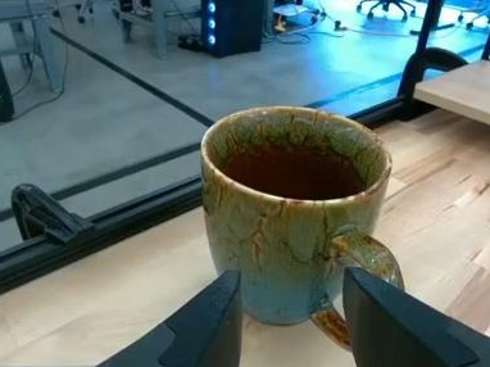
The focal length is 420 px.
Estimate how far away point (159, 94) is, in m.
2.602
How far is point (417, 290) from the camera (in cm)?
29.4
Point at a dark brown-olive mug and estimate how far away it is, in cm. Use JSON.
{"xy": [295, 213], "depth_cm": 18.2}
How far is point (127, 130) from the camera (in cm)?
221.5
